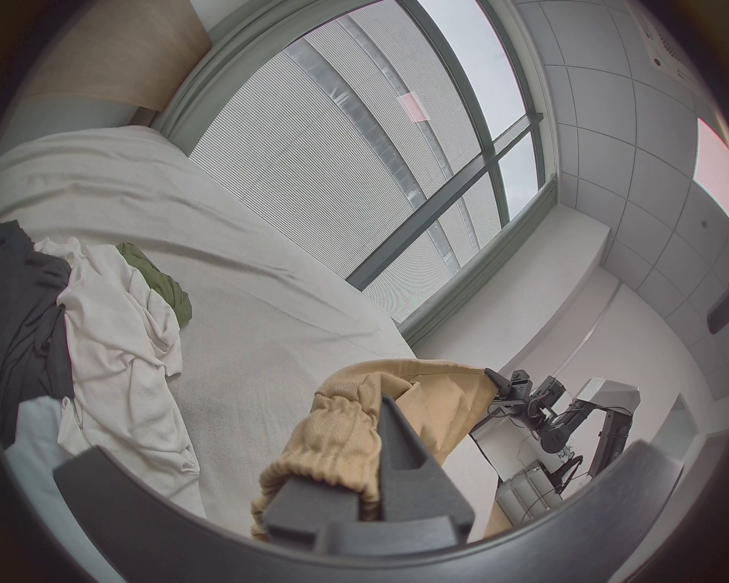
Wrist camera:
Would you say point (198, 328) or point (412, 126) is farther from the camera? Of point (198, 328) and point (412, 126), the camera is farther from point (412, 126).
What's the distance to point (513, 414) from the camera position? Point (513, 414) lies at roughly 315 millimeters from the camera.
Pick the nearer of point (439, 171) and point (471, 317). Of point (439, 171) and point (471, 317), nearest the camera position is point (439, 171).
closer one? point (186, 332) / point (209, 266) Between point (186, 332) and point (209, 266), the one closer to the camera is point (186, 332).
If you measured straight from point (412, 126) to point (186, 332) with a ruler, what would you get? A straight line from point (412, 126) to point (186, 332) would be 1533 millimeters long.
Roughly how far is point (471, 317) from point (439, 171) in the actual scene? The direct distance between point (471, 317) and point (439, 171) works out to 1470 millimeters.
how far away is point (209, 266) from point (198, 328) The distance separating point (198, 328) and point (209, 266) is roughly 174 millimeters.
